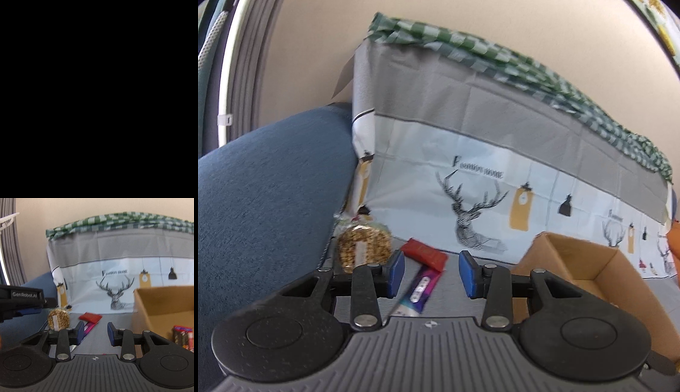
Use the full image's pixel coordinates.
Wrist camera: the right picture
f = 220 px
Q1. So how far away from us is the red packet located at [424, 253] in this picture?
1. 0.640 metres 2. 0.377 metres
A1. 2

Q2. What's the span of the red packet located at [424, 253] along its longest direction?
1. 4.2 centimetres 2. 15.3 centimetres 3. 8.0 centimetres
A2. 3

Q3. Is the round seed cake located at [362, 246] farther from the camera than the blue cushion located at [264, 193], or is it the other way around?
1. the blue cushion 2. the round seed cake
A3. 2

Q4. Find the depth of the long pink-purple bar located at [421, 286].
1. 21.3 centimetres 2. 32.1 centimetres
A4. 2

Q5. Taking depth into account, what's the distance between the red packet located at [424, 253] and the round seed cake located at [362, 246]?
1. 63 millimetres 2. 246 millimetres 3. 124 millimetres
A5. 3

